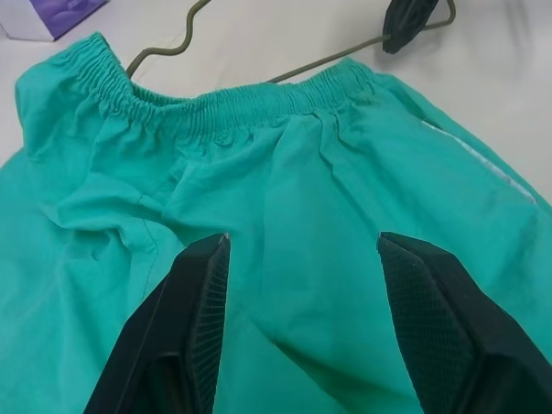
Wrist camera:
1. Need depth of pixel [174, 277] from the camera.
7.4 centimeters
2. Need depth of pixel [205, 319] from the camera.
7.1 centimeters
3. Need depth of pixel [213, 113] from the camera.
22.4 centimeters
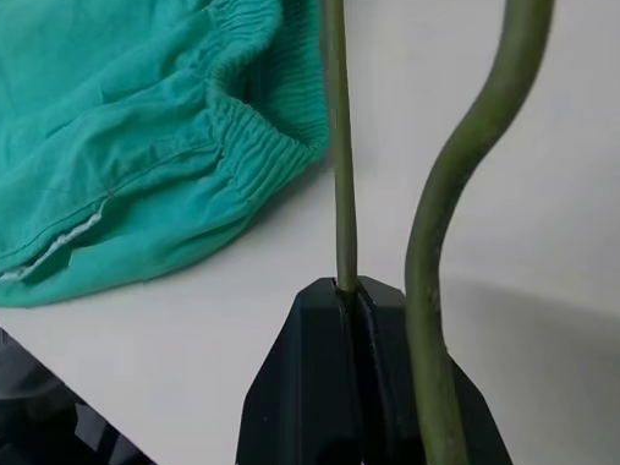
4. Need depth of pixel [319, 340] from the camera.
6.9 centimeters
5. Need depth of pixel [0, 427] from the camera.
38.0 centimeters
6. Need depth of pixel [220, 321] from the camera.
15.8 centimeters
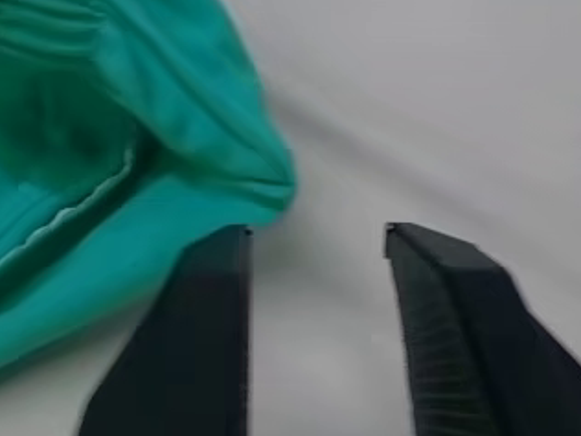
7. Need depth of pixel [179, 398] from the camera.
6.4 centimeters
8. Need depth of pixel [184, 35] from the camera.
14.5 centimeters
9. Need depth of pixel [219, 208] from the camera.
13.7 centimeters
